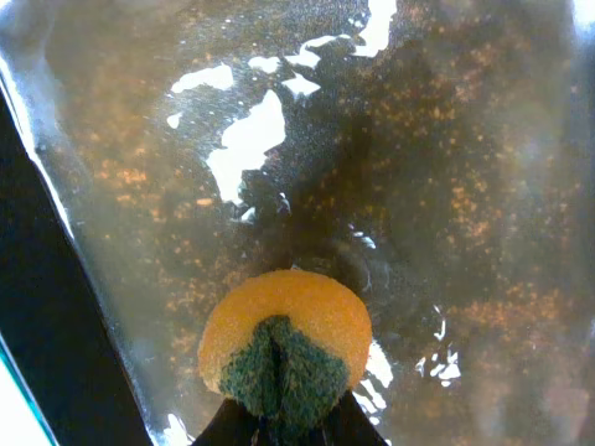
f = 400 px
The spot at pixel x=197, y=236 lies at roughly 0.139 m from the camera.
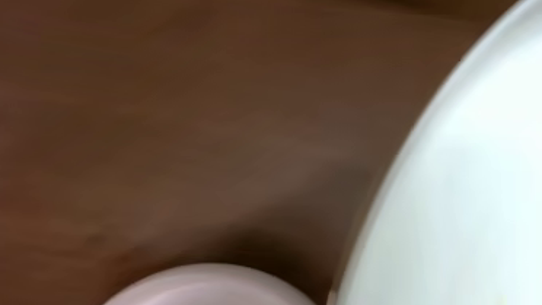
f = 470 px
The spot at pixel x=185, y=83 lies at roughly 0.392 m from the camera.
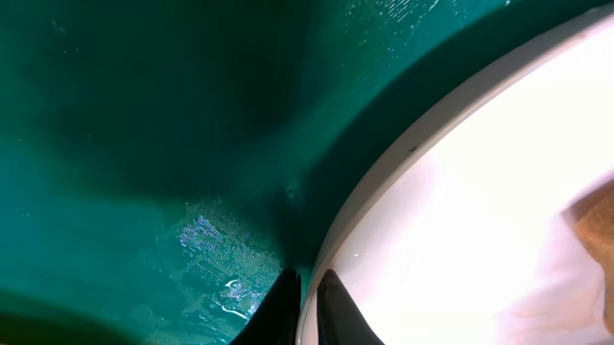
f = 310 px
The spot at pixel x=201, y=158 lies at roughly 0.076 m from the camera.
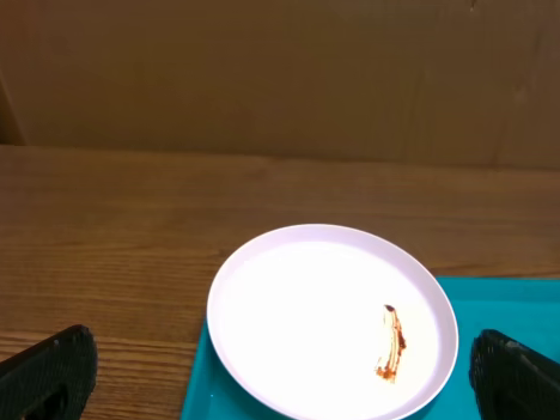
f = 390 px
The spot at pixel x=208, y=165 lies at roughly 0.583 m from the camera.
